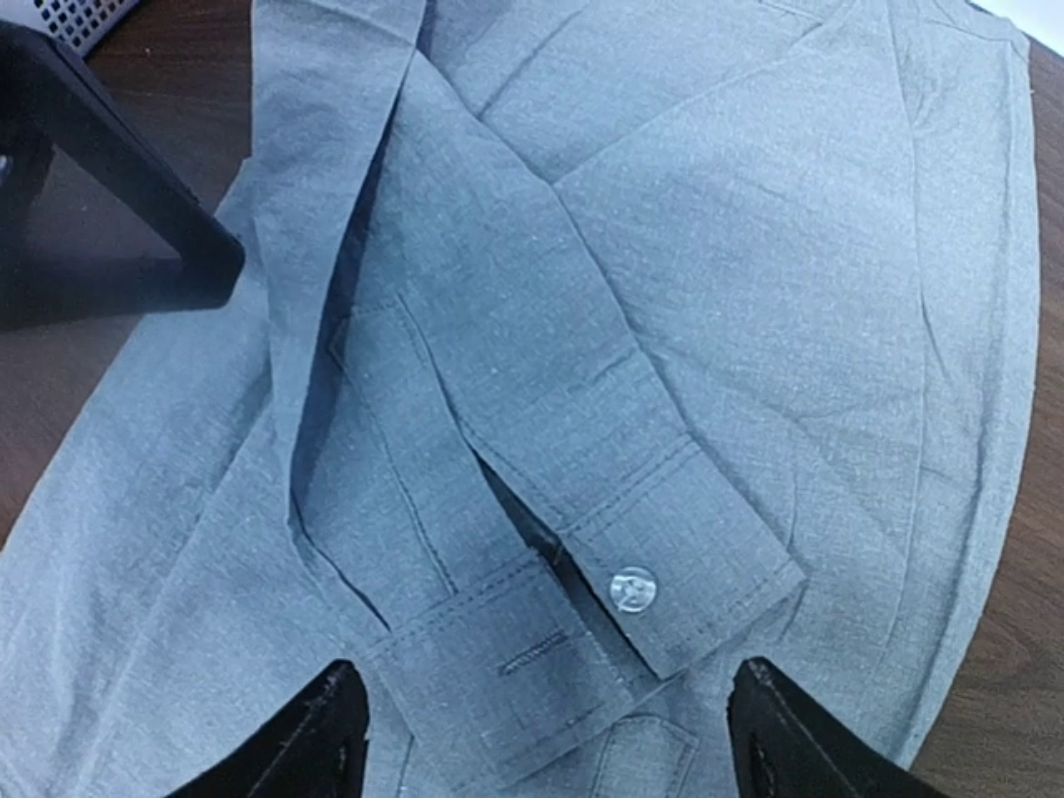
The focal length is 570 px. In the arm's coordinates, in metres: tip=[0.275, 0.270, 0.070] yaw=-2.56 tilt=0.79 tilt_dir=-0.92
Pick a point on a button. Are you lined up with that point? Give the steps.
Button: pixel (634, 589)
Going straight down, the gripper lands at: (562, 671)
Gap right in the image ≈ 0.018 m
Gap up in the image ≈ 0.020 m
Image right, in the arm's axes = (cos(yaw), sin(yaw)) = (cos(-2.56), sin(-2.56)) = (-0.836, -0.549)
Image up, in the arm's axes = (-sin(yaw), cos(yaw)) = (0.549, -0.836)
Move = gap right × image right + gap up × image up = 0.018 × (-0.836, -0.549) + 0.020 × (0.549, -0.836) = (-0.004, -0.027) m
New position = tip + move = (0.275, 0.270) + (-0.004, -0.027) = (0.271, 0.243) m
Distance to move = √((-0.004)² + (-0.027)²) = 0.027 m
Lined up (within 0.02 m)? 0.027 ≥ 0.02, so no
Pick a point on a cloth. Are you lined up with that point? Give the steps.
Cloth: pixel (619, 286)
Going straight down, the gripper lands at: (562, 671)
Gap right in the image ≈ 0.020 m
Gap up in the image ≈ 0.111 m
Image right, in the arm's axes = (cos(yaw), sin(yaw)) = (cos(-2.56), sin(-2.56)) = (-0.836, -0.549)
Image up, in the arm's axes = (-sin(yaw), cos(yaw)) = (0.549, -0.836)
Move = gap right × image right + gap up × image up = 0.020 × (-0.836, -0.549) + 0.111 × (0.549, -0.836) = (0.044, -0.104) m
New position = tip + move = (0.275, 0.270) + (0.044, -0.104) = (0.319, 0.166) m
Distance to move = √(0.044² + (-0.104)²) = 0.113 m
Lined up (within 0.02 m)? 0.113 ≥ 0.02, so no
